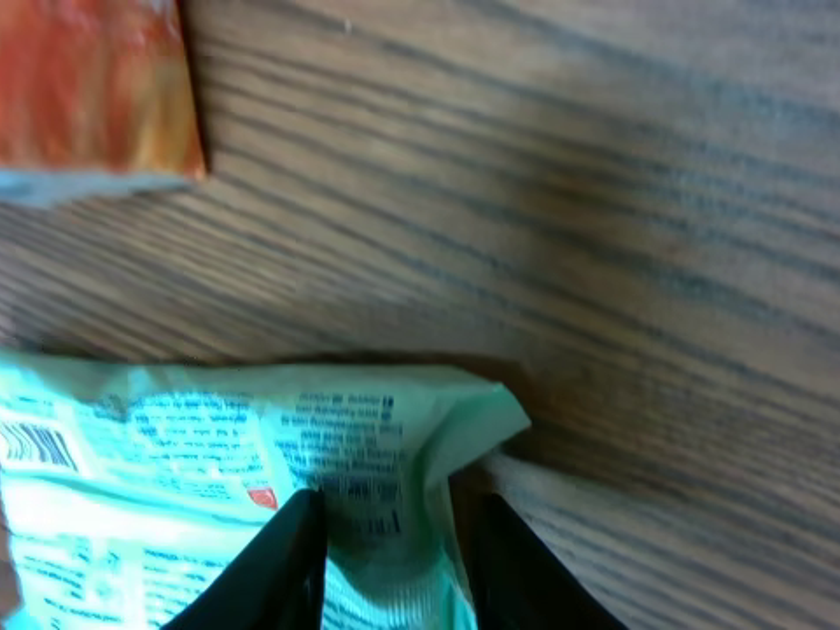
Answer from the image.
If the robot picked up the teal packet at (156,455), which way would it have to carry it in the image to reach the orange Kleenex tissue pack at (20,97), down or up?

up

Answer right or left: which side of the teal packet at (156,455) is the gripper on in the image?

right

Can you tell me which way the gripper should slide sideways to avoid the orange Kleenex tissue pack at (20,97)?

right

